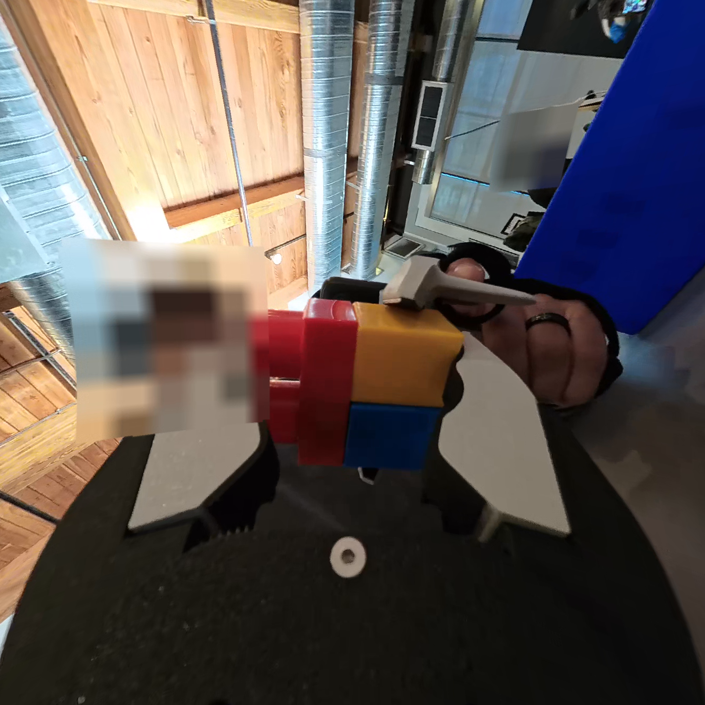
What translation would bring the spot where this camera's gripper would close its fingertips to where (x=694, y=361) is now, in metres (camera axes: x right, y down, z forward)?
(0.173, 0.014, 0.005)

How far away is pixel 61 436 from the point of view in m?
2.27

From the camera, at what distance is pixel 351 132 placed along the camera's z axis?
355.0cm

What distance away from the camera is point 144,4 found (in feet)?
5.19

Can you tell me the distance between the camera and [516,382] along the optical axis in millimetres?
95

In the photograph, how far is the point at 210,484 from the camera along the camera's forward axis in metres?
0.06

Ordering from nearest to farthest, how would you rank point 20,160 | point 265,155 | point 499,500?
point 499,500
point 20,160
point 265,155

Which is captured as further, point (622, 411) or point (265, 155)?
point (265, 155)

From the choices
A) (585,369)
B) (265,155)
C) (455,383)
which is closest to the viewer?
(455,383)

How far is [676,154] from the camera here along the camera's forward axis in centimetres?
17.4

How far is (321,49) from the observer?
2251 millimetres

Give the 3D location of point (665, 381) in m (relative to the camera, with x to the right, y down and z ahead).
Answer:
(0.172, 0.016, 0.162)

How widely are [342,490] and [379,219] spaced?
12.958 ft

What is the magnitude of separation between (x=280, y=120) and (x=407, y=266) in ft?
11.88

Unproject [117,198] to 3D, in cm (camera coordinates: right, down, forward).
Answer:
(-136.0, -89.2, 171.3)

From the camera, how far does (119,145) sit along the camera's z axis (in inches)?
68.17

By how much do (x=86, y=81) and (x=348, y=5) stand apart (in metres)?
1.93

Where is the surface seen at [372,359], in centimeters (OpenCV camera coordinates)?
(0.7, 0.3, 10.7)

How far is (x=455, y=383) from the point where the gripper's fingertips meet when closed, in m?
0.06

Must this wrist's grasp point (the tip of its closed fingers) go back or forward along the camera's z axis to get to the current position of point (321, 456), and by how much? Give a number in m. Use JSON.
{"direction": "back", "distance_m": 0.021}

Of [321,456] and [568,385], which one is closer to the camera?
[321,456]

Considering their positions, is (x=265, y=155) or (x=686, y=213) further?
(x=265, y=155)

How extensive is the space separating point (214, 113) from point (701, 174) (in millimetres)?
3161

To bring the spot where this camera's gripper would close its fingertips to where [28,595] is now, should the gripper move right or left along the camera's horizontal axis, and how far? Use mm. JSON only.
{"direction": "left", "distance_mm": 52}

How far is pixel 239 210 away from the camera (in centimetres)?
269.0

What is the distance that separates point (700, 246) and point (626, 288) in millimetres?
41

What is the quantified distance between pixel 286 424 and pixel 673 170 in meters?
0.27
